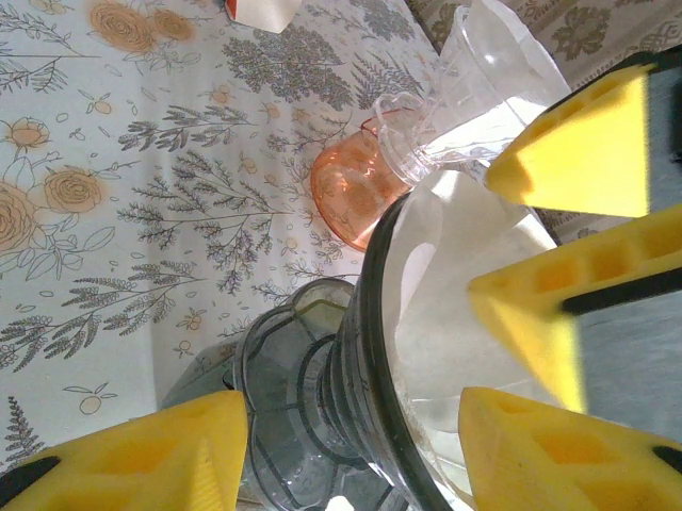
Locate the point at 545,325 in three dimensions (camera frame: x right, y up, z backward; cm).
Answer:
(4.5, -1.5, -9.2)

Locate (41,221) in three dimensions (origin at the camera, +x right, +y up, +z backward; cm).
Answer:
(-15.7, 1.8, -21.2)

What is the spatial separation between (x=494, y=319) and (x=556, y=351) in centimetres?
2.1

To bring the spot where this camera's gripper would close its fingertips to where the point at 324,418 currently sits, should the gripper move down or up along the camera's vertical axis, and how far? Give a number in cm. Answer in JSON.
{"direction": "down", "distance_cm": 2.6}

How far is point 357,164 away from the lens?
38.1cm

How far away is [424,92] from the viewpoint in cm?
55.1

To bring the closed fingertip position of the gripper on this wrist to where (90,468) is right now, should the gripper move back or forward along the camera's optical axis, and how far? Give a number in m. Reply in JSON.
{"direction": "back", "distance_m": 0.033}

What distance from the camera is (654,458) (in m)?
0.06

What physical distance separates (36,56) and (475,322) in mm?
289

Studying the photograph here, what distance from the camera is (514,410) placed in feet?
0.26

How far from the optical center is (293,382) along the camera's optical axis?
15.4 centimetres

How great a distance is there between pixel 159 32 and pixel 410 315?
29.8 centimetres

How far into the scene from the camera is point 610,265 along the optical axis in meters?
0.09

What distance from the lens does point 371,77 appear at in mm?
481

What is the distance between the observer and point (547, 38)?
592 mm

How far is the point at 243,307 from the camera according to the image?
0.26 meters

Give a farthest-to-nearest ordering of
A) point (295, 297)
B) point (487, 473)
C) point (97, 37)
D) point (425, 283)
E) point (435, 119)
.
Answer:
point (97, 37), point (435, 119), point (295, 297), point (425, 283), point (487, 473)

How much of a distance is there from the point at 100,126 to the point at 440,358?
24.0 cm

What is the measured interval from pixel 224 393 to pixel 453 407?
4.00 inches

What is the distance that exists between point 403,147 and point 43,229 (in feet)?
0.70

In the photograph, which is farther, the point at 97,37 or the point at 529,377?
the point at 97,37

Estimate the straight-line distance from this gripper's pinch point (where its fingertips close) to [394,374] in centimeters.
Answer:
1.3

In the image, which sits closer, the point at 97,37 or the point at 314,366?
the point at 314,366

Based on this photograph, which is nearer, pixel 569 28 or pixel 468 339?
pixel 468 339

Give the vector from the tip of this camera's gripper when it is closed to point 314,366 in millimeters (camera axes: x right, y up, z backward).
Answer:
(-13, -8, -66)

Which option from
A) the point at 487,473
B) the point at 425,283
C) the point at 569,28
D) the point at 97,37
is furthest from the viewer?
the point at 569,28

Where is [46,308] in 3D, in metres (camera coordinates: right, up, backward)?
(-0.144, -0.025, -0.199)
